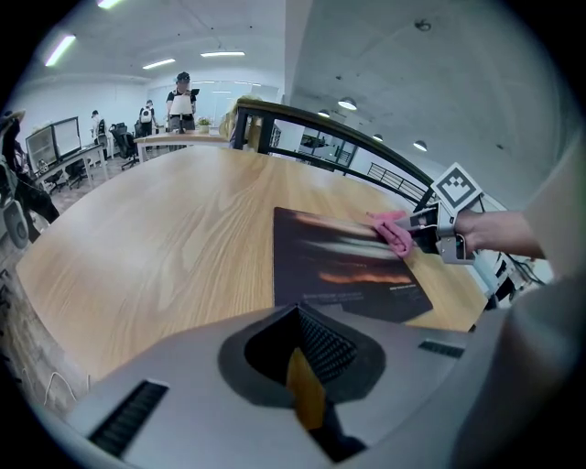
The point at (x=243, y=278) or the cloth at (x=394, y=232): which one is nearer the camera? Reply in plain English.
Pretty sure it's the point at (x=243, y=278).

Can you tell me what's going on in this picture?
In a bright office-like room, a hand-held gripper holds a pink cloth over a dark printed mat on a wooden table, with people and desks in the background.

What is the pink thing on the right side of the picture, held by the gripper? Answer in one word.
Cloth

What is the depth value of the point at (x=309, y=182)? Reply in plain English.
Its depth is about 40.7 centimeters.

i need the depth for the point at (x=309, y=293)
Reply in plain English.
It's 12.5 centimeters away.

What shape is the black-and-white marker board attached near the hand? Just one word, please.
Square

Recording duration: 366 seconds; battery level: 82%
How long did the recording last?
The recording lasted 366 seconds.

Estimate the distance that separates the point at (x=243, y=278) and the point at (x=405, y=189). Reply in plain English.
Close to 649.0 centimeters.

